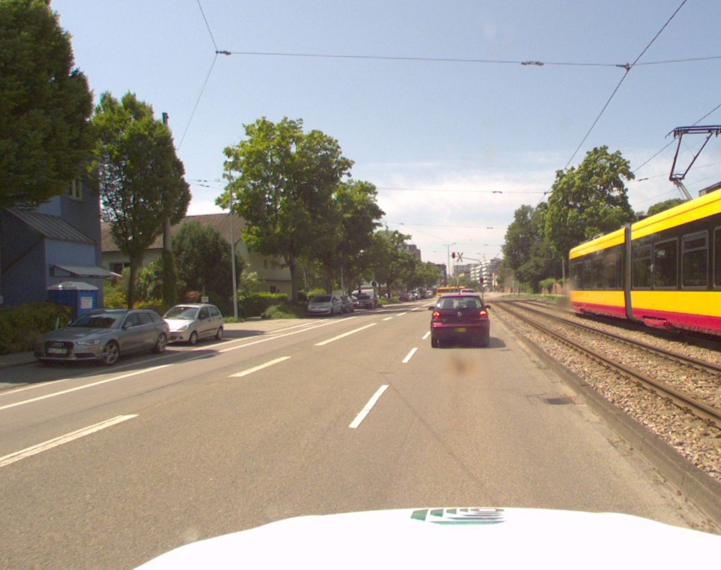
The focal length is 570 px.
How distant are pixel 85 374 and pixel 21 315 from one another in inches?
235

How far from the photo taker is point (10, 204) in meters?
20.2

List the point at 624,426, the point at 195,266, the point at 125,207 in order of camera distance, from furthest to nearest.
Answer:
the point at 195,266 > the point at 125,207 > the point at 624,426

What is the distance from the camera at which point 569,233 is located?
213ft

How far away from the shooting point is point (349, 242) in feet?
184

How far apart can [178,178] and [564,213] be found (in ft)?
142

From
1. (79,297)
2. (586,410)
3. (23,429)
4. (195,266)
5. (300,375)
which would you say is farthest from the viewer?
(195,266)

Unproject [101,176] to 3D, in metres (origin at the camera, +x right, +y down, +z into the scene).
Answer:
(-10.98, -4.67, 27.34)

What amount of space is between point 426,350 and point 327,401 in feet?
22.5

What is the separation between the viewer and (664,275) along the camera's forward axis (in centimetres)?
1429

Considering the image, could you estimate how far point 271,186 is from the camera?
47.3m

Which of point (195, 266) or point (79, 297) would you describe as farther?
point (195, 266)

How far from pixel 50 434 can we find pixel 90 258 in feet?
67.9

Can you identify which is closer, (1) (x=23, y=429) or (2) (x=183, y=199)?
(1) (x=23, y=429)

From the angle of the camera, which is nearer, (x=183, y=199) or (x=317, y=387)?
(x=317, y=387)

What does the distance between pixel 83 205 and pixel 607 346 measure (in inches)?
1009

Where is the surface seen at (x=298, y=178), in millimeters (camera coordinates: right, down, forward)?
(-4560, -8661, 48672)

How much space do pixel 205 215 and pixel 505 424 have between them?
60.3m

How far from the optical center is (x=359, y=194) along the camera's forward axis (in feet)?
183

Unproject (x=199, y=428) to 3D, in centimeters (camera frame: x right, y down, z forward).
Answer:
(-178, 164, 699)

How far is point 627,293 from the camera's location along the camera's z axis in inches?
682

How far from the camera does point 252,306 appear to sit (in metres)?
46.1

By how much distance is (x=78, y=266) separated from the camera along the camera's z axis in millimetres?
24999
